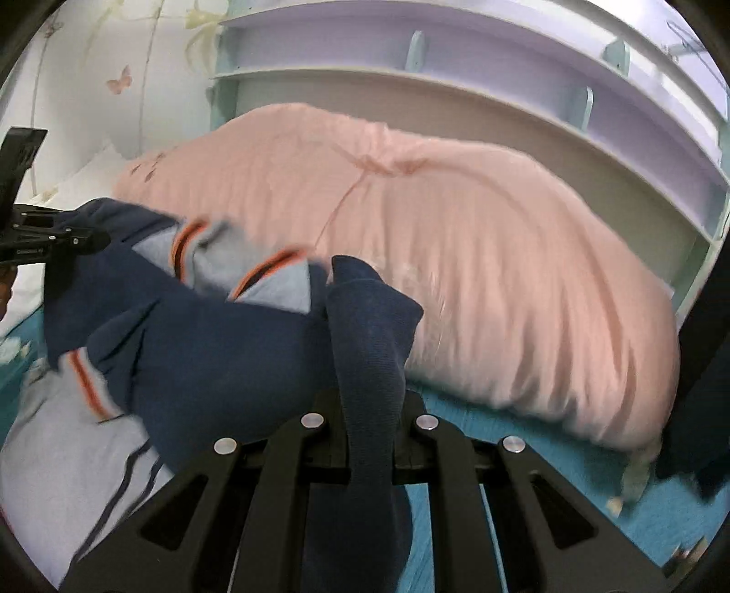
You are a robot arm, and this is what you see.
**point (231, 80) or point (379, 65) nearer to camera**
Looks like point (379, 65).

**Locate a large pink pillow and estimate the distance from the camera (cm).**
(479, 274), 24 centimetres

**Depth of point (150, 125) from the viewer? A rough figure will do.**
Around 60 centimetres.

